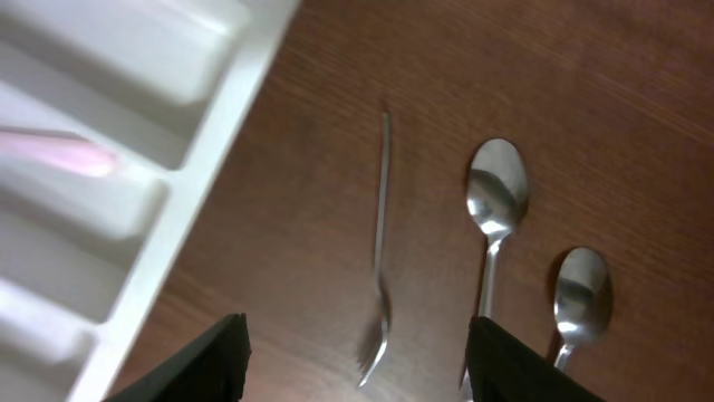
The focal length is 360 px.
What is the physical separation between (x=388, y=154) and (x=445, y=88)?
0.196 ft

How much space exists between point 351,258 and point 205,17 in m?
0.192

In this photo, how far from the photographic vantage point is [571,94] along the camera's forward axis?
0.250m

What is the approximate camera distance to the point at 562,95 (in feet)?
0.821

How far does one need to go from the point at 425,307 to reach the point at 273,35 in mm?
205

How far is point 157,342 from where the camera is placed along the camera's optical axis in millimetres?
264

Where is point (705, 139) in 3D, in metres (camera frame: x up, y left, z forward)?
(0.043, -0.249, 0.254)

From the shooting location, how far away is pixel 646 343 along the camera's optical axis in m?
0.269

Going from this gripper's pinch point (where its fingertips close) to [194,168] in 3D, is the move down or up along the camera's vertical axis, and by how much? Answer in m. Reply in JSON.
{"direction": "up", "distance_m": 0.052}

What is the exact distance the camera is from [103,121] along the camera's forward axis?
219mm

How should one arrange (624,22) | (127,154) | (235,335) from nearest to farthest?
(235,335) < (127,154) < (624,22)

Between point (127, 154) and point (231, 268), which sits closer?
point (127, 154)

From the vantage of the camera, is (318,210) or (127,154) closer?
(127,154)

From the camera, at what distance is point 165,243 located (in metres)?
0.205

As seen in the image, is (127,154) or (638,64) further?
(638,64)

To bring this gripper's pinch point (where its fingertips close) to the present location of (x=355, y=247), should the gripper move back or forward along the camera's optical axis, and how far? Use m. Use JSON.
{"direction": "forward", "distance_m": 0.164}

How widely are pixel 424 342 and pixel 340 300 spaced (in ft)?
0.228

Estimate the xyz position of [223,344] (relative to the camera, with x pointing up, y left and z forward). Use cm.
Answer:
(-3.2, 2.9, 7.9)

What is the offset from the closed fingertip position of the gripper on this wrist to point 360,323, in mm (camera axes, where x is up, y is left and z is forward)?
(-55, -5, 170)

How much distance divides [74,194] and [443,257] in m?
0.264

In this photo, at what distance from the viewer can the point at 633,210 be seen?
0.850 feet

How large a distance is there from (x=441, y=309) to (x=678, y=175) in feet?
0.641

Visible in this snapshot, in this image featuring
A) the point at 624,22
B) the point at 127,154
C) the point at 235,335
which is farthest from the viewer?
the point at 624,22

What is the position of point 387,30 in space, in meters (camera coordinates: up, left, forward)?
(0.114, -0.023, 0.245)

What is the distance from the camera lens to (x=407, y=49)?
0.807ft

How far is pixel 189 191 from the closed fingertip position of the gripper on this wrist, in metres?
0.146

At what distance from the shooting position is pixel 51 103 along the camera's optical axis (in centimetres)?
20.9
